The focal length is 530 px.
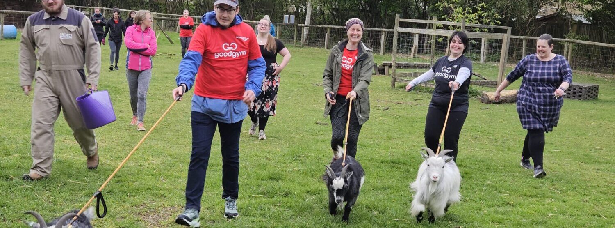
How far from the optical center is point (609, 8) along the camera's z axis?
22.2 m

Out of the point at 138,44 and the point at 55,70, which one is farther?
the point at 138,44

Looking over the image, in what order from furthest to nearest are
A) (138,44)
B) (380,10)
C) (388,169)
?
1. (380,10)
2. (138,44)
3. (388,169)

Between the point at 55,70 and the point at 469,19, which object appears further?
the point at 469,19

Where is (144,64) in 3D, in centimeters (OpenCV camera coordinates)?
(-255, -77, 829)

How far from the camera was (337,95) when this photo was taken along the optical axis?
230 inches

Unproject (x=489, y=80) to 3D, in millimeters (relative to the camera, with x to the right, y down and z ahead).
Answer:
(5525, -1007, 16078)

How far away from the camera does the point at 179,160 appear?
679 cm

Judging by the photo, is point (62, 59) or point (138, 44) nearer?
point (62, 59)

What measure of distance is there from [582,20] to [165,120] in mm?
21885

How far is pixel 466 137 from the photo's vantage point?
9664 mm

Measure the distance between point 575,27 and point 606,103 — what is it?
1255cm

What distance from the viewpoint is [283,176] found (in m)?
6.36

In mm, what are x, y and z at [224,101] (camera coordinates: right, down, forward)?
(-678, -101, 4352)

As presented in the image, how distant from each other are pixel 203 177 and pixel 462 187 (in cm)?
340

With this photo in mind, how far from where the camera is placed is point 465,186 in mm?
6441

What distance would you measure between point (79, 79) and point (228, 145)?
198 cm

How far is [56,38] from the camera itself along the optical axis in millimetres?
5285

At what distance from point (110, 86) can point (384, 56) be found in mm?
15074

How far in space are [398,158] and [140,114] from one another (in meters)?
4.16

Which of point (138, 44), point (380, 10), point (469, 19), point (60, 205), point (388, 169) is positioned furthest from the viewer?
point (380, 10)

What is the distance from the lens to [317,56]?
23969 millimetres

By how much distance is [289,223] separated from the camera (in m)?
4.86
